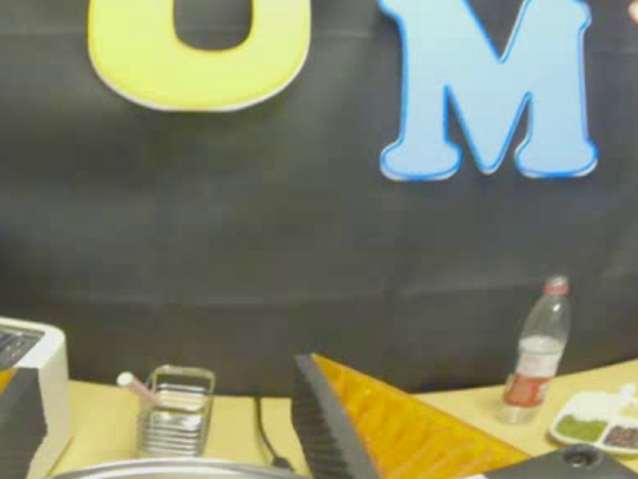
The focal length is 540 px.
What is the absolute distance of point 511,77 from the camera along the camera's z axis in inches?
30.15

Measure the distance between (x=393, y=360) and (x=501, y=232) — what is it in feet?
0.89

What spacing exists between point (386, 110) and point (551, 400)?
0.59 m

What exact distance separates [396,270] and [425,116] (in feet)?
0.83

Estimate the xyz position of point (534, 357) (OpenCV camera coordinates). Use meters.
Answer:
(0.310, 0.193, 0.685)

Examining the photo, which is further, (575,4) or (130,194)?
(575,4)

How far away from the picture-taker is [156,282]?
72.0 cm

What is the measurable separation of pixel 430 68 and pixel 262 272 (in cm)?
41.3

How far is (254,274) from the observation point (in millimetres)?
746

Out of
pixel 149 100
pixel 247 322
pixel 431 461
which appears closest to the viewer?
pixel 431 461

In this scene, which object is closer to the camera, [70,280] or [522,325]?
[70,280]

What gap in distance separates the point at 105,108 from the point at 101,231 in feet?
0.64

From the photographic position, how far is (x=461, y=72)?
0.75 meters

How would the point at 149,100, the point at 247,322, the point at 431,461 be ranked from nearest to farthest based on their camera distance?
the point at 431,461 → the point at 149,100 → the point at 247,322

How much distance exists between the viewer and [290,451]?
647 mm

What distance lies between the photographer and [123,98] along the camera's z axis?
2.135 ft

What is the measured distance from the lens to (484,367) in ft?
2.75

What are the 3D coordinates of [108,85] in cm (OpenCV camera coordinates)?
(-27.9, -23.4, 64.0)

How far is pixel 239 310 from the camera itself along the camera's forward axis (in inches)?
29.64

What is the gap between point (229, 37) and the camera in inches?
26.44

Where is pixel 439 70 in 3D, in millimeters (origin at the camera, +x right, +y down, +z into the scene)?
(193, -270, 743)

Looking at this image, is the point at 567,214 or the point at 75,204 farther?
the point at 567,214

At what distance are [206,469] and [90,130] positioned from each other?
52.0 cm
